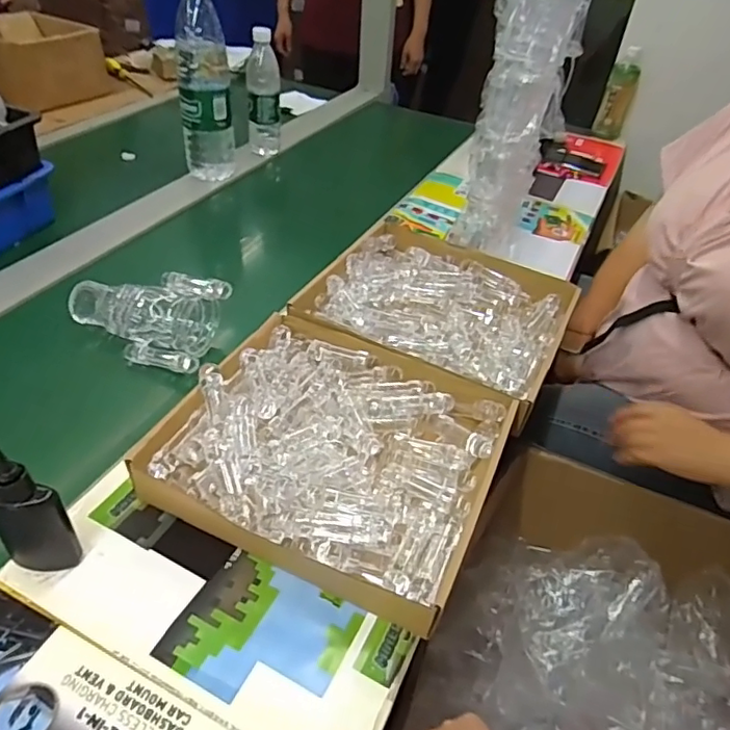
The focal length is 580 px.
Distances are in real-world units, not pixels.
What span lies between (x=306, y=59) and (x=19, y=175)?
1.487m

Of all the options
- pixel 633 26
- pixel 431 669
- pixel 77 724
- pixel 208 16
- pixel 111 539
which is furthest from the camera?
pixel 633 26

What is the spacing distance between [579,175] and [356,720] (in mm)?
1185

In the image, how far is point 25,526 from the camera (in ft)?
1.562

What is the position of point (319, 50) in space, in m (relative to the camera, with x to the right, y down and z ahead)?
(-0.157, -1.094, 2.018)

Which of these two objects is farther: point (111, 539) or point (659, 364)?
point (659, 364)

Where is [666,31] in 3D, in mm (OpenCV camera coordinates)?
(686, -760, 1322)

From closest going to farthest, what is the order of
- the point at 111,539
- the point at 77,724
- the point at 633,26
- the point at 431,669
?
the point at 77,724
the point at 111,539
the point at 431,669
the point at 633,26

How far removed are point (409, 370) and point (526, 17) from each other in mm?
475

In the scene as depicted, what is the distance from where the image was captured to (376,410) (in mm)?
622

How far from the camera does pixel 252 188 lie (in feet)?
3.816

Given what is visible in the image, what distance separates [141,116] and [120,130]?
6.2 centimetres

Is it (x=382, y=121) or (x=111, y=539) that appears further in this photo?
(x=382, y=121)

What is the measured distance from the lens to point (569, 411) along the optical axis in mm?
895

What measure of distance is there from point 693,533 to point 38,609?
0.781 metres

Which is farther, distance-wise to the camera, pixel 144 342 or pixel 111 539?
pixel 144 342

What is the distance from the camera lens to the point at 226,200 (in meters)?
1.105

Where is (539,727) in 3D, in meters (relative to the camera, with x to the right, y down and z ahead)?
(0.214, 0.445, 0.713)

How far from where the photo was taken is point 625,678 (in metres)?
0.691

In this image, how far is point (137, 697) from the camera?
427 mm

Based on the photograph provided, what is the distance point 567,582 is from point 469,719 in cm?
34.2

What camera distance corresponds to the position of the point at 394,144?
178.2cm

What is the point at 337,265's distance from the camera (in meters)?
0.793
